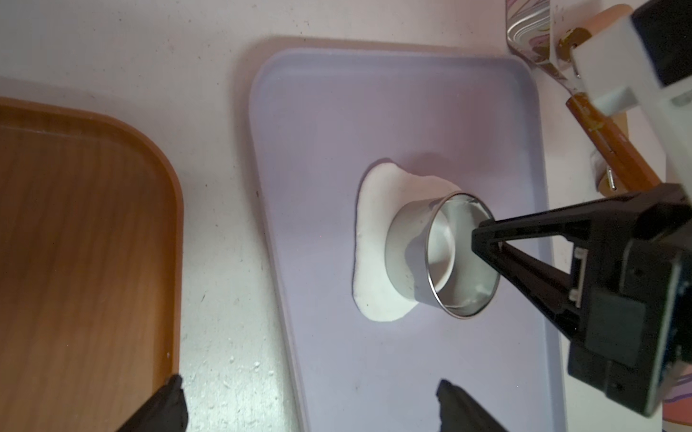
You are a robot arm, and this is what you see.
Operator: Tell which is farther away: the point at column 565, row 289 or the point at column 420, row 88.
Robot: the point at column 420, row 88
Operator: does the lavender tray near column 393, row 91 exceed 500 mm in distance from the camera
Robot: no
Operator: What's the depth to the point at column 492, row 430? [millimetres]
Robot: 77 mm
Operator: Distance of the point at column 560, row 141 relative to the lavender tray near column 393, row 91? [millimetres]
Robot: 225 mm
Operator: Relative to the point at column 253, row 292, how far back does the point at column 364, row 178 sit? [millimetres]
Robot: 42 mm
